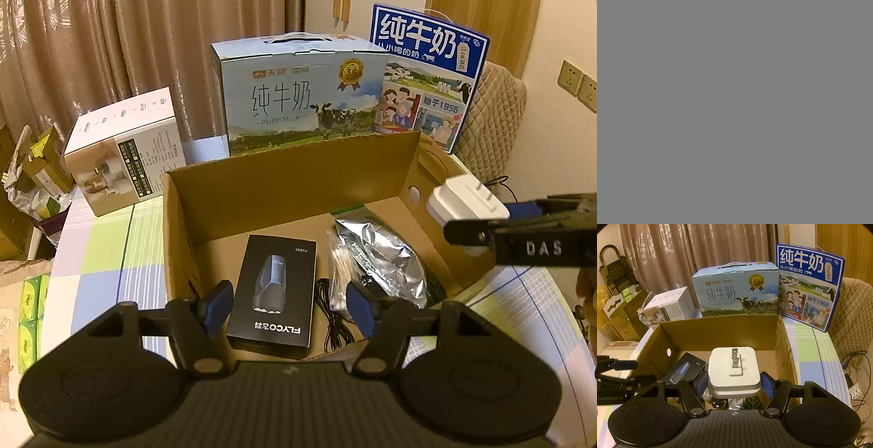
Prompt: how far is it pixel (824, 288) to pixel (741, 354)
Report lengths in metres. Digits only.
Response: 0.359

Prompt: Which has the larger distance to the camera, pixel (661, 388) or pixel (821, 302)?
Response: pixel (821, 302)

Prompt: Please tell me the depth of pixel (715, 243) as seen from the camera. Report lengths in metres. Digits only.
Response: 0.951

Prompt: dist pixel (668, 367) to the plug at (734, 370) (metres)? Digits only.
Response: 0.317

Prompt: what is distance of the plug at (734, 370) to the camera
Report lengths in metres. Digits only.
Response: 0.124

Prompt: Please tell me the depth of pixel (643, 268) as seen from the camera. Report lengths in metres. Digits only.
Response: 1.122

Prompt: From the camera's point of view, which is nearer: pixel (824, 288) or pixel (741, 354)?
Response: pixel (741, 354)

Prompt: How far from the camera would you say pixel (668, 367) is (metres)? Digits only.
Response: 0.361

